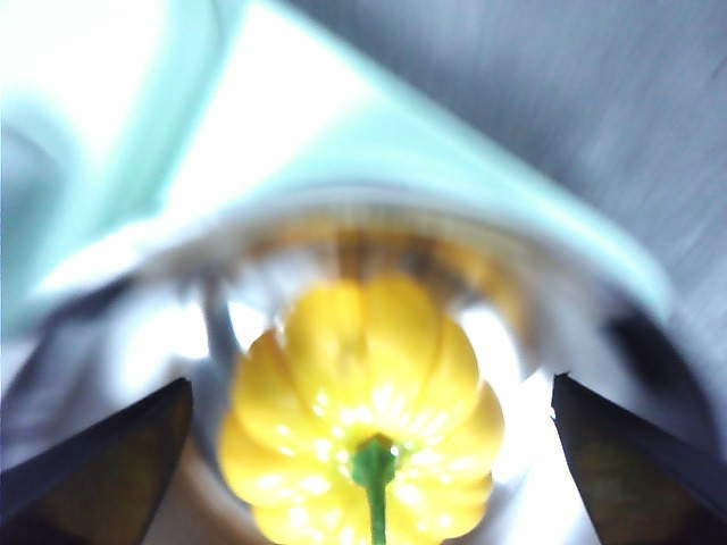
Q: Estimate the camera's range to the yellow pumpkin at 366,424. Roughly is fine.
A: 5in
Q: To center the gripper's aim on the yellow pumpkin at 366,424, which vertical direction in the camera picture?
A: Down
